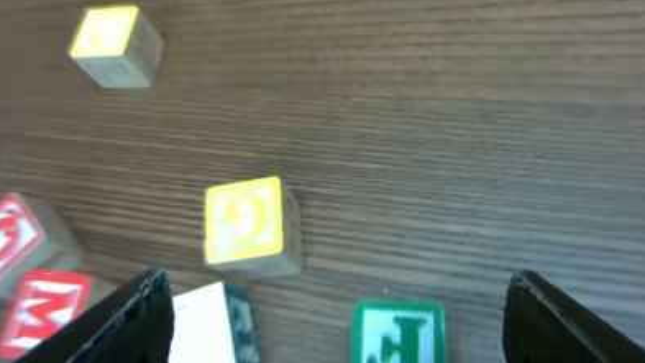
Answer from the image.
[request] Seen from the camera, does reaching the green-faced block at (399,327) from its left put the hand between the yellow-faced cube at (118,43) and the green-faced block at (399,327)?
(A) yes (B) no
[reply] (A) yes
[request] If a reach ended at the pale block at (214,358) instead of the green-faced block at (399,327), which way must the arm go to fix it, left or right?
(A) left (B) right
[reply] (B) right
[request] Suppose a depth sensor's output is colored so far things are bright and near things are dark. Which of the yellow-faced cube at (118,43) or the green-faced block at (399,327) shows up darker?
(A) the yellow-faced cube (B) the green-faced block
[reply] (B) the green-faced block
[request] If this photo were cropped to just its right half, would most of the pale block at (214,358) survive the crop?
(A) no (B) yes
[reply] (A) no
